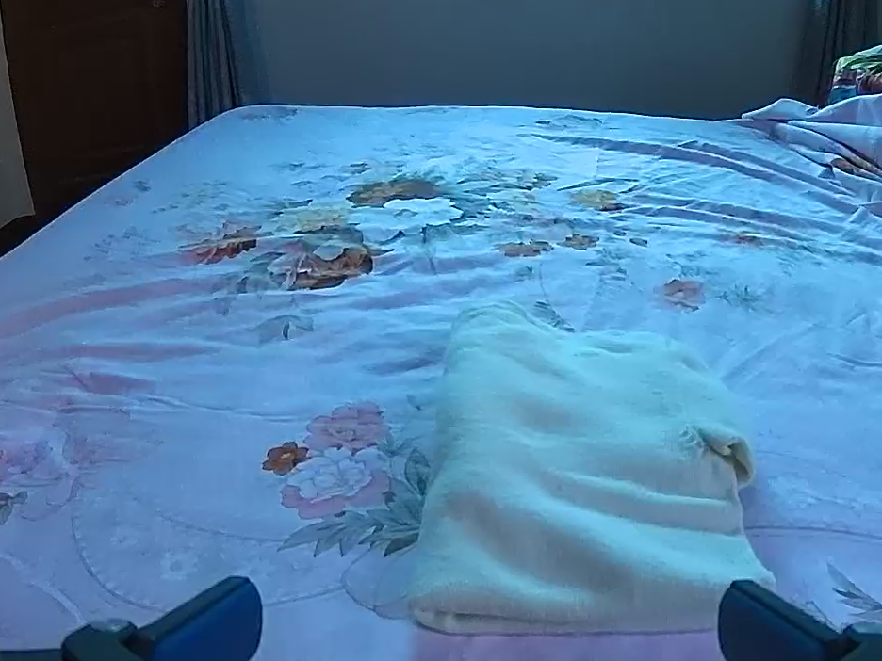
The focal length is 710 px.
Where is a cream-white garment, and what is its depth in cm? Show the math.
Pixel: (593, 462)
Edges: (435, 460), (741, 512)
Apparent size = sqrt((741 - 435)**2 + (512 - 460)**2) = 310 px
Real size ~ 18.1 cm
Distance from the camera = focal length * real size / apparent size = 710 * 18.1 / 310 = 41.5 cm
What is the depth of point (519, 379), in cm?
46.6
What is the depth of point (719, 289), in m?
0.67
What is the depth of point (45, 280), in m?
0.71
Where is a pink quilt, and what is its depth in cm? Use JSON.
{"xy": [184, 390], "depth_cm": 53.5}
